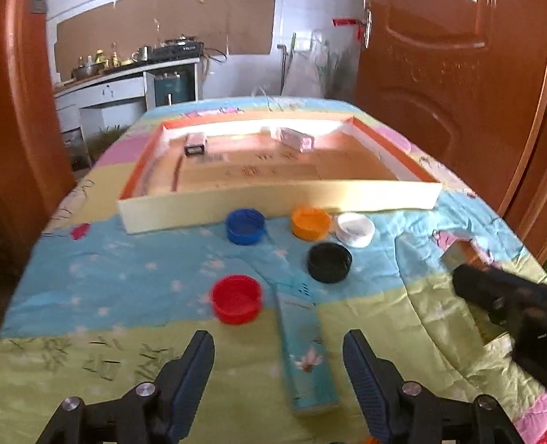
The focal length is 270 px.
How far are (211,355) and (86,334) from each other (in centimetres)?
9.5

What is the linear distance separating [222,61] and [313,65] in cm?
83.0

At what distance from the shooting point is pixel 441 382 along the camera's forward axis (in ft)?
0.370

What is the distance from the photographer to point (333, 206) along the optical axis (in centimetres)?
23.1

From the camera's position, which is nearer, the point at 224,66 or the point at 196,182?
the point at 196,182

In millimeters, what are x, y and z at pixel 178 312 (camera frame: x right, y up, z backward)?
(-58, -53, -150)

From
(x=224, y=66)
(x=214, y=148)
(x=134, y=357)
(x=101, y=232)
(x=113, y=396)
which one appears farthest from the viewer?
(x=224, y=66)

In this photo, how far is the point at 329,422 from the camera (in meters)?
0.102

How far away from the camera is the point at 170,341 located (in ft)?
0.437

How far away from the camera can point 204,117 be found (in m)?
0.377

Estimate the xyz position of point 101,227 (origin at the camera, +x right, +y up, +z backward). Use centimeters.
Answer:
(-15.6, 0.1, -21.2)

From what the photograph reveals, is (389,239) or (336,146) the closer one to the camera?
(389,239)

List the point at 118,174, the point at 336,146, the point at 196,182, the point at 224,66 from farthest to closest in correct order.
the point at 224,66 → the point at 336,146 → the point at 118,174 → the point at 196,182

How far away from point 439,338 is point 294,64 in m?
1.747

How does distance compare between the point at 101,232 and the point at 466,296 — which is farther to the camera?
the point at 101,232

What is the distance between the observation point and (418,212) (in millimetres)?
245

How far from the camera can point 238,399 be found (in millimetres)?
110

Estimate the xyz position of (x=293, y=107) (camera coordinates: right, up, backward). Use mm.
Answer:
(42, 259, -574)

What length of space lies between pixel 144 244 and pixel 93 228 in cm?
6.7

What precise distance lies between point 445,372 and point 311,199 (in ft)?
0.536

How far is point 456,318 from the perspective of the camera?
14.7 centimetres

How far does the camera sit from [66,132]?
57.20 inches

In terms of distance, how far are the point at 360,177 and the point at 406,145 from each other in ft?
0.736
